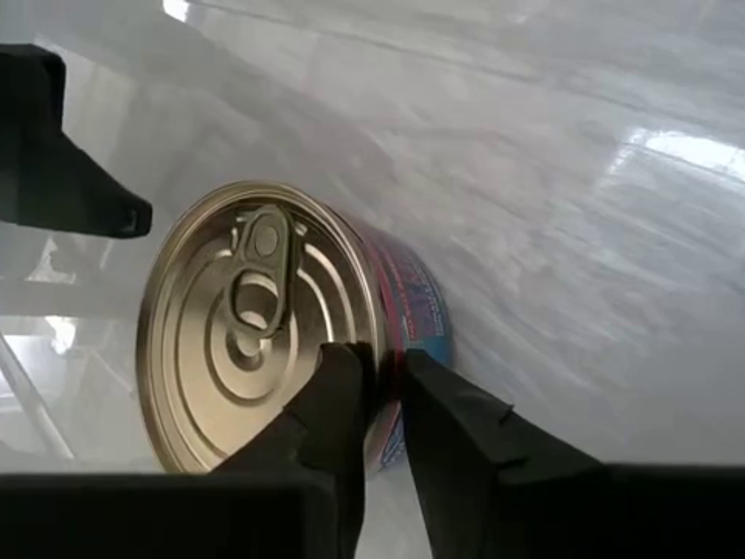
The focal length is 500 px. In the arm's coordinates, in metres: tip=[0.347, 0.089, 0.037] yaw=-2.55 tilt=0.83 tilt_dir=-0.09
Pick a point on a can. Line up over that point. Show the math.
Can: at (280, 280)
Going straight down, the gripper lands at: (456, 364)
Error right in the image ≈ -0.020 m
Error up in the image ≈ 0.021 m
Image right, in the arm's axes = (cos(yaw), sin(yaw)) = (cos(-2.55), sin(-2.55)) = (-0.830, -0.558)
Image up, in the arm's axes = (-sin(yaw), cos(yaw)) = (0.558, -0.830)
Move = error right · image right + error up · image up = -0.020 · (-0.830, -0.558) + 0.021 · (0.558, -0.830) = (0.028, -0.006) m
Target = tip + move = (0.347, 0.089) + (0.028, -0.006) = (0.375, 0.083) m
Length of the move = √(0.028² + (-0.006)²) = 0.029 m
Lined up already (within 0.02 m)? 0.029 ≥ 0.02, so no
